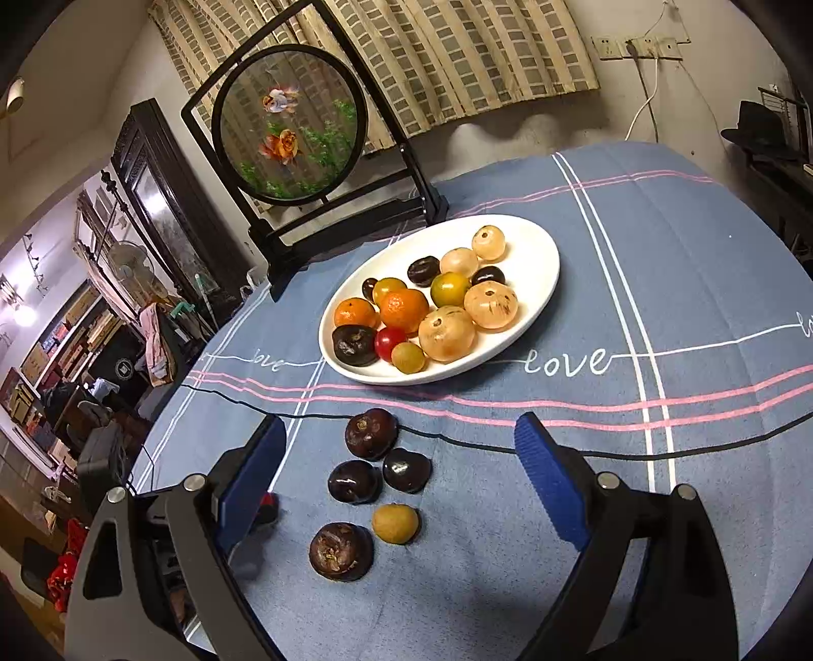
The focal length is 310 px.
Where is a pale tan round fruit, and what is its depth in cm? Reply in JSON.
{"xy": [447, 331], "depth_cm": 23.5}
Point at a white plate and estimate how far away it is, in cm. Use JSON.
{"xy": [529, 265], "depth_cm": 28.3}
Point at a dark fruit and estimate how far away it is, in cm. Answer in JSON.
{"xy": [371, 432], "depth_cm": 21.6}
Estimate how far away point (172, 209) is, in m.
1.221
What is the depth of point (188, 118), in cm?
39.2
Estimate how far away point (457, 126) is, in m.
0.882
